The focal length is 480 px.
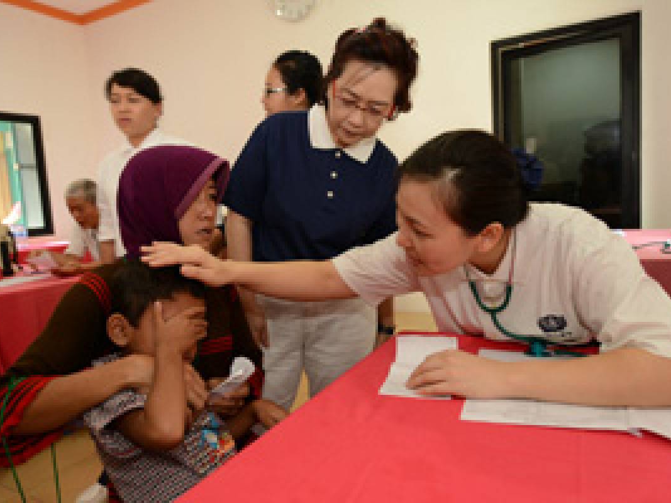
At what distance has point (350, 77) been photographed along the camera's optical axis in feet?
4.14

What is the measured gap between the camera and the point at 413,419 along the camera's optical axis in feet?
2.25

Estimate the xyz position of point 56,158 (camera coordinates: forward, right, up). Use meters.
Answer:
(5.33, -3.17, 1.05)

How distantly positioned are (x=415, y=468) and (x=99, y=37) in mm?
6439

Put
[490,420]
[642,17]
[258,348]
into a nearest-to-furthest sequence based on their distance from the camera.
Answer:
[490,420] → [258,348] → [642,17]

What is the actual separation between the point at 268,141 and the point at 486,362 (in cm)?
89

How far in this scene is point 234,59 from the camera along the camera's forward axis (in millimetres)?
4708

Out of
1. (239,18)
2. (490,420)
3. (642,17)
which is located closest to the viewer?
(490,420)

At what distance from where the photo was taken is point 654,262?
173cm

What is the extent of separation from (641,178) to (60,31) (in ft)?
19.7

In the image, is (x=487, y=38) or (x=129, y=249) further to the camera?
(x=487, y=38)

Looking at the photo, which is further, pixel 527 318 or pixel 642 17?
pixel 642 17

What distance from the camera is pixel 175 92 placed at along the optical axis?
202 inches

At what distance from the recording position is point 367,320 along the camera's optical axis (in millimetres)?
1479

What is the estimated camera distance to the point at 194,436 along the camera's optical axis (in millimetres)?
875

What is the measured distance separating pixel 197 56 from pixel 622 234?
4258 millimetres

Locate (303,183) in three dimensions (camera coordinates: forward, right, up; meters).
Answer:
(1.36, -0.09, 0.19)

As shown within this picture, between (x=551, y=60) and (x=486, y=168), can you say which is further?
(x=551, y=60)

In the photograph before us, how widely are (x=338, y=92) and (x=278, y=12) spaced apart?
3.52 metres

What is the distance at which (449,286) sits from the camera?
1.10m

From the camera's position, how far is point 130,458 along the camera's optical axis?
0.86 meters

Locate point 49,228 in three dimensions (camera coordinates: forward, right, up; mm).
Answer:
(5288, -3224, 259)

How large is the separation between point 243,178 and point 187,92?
4.19 metres
